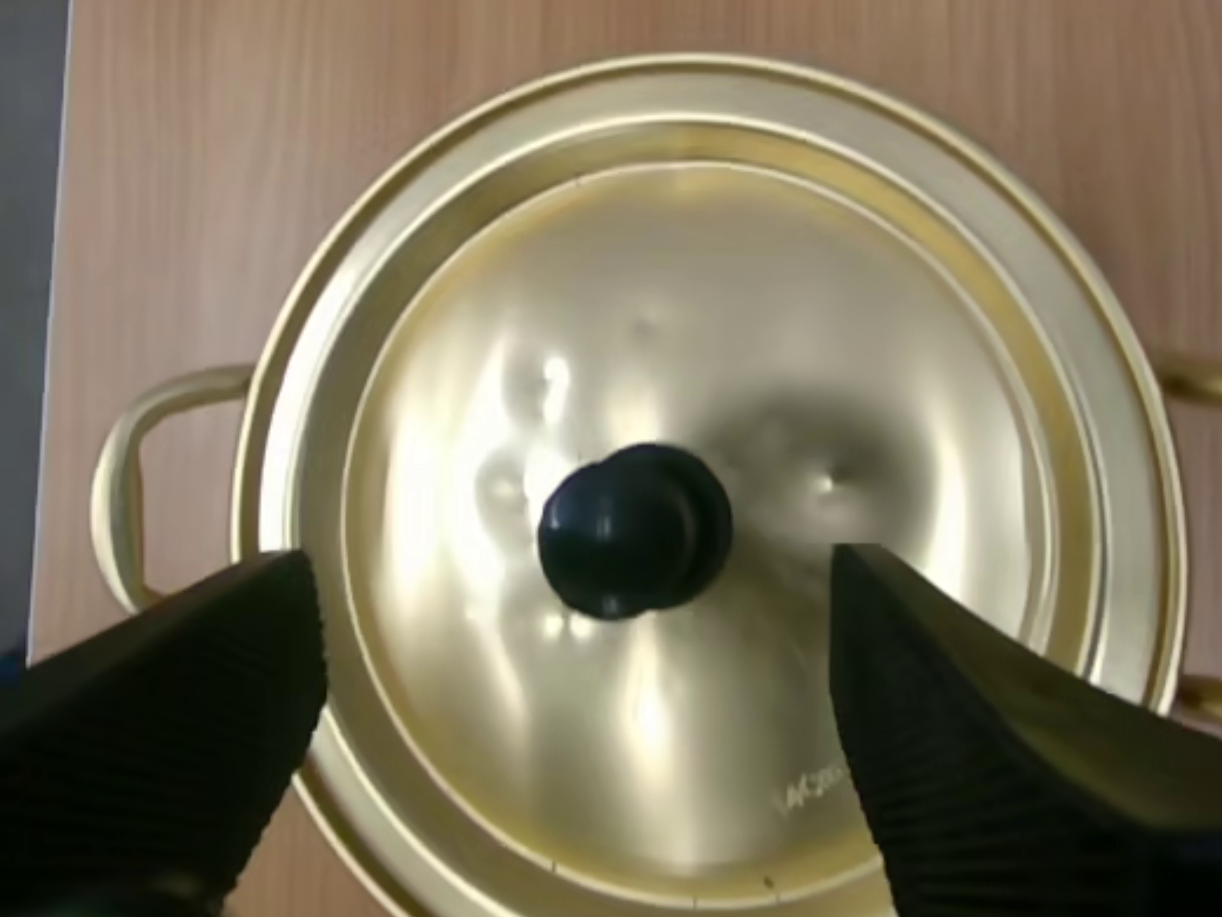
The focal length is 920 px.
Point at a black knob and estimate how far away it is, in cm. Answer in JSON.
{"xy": [633, 530], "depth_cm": 13.4}
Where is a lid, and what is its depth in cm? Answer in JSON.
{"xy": [847, 332], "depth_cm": 15.8}
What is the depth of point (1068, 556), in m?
0.144
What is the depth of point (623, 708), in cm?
15.9
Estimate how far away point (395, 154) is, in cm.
26.6
